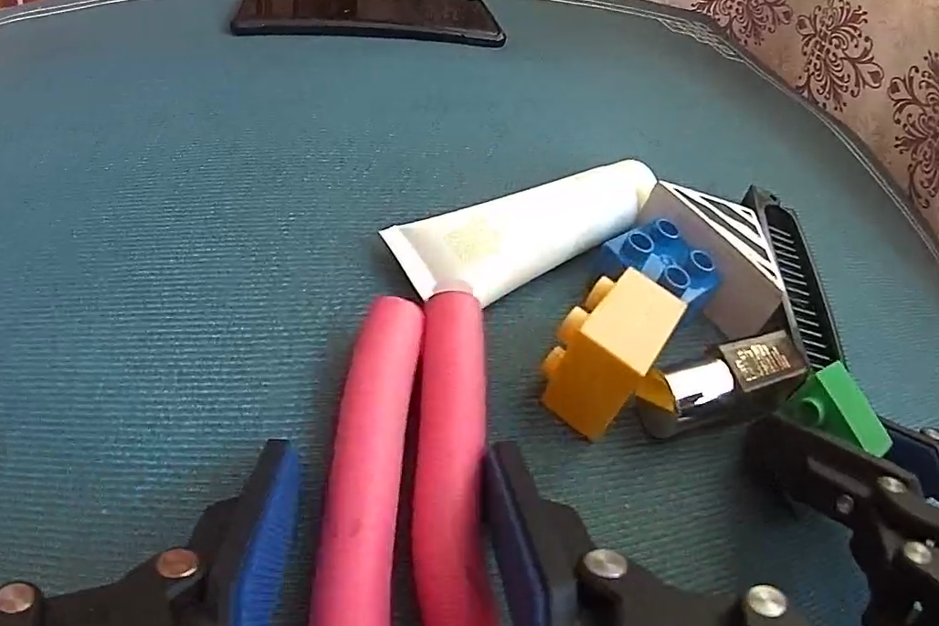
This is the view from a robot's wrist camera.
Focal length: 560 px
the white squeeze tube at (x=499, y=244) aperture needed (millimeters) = 27
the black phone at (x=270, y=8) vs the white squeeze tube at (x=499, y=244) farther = black phone
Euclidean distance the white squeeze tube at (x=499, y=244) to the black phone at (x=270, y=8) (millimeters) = 239
